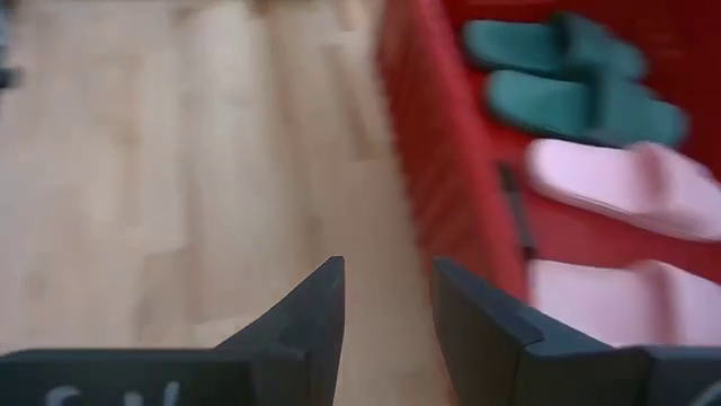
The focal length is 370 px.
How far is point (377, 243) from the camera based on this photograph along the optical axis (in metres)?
0.414

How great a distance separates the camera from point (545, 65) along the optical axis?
1.686ft

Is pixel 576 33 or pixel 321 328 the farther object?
pixel 576 33

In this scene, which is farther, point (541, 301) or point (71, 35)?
point (71, 35)

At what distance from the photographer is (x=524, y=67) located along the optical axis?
51.2 cm

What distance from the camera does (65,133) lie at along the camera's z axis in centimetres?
41.8

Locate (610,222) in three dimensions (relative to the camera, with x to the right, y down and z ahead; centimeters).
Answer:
(31.3, 2.1, 45.2)

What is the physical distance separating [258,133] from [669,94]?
1.836ft

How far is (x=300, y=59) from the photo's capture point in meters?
0.520

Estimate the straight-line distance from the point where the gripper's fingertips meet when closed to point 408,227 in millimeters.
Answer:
321

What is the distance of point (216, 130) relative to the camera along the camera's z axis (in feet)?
1.474

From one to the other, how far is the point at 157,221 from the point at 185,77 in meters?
0.206

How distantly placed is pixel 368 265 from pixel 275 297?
10.4cm

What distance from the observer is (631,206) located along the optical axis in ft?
1.396

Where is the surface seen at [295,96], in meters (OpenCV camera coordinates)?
(-0.084, -0.146, 0.489)

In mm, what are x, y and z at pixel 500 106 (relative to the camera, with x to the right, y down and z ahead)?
(186, -130, 479)

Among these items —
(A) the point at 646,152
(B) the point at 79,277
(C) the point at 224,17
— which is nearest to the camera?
(B) the point at 79,277

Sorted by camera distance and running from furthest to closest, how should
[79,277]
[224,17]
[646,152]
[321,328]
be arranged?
[224,17], [646,152], [79,277], [321,328]

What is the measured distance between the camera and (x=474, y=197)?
8.88 inches

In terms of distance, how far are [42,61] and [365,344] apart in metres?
0.524

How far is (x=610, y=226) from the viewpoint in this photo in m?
0.450

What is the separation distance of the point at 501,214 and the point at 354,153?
0.891ft

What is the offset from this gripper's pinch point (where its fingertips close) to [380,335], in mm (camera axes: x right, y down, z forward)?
(11, 113, 261)

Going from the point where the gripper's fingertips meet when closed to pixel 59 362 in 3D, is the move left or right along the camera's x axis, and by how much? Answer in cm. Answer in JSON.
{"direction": "left", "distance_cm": 3.9}

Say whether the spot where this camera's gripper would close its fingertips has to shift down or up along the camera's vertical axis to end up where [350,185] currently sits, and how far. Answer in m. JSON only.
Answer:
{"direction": "up", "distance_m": 0.043}

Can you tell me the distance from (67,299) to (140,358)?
1.336 feet
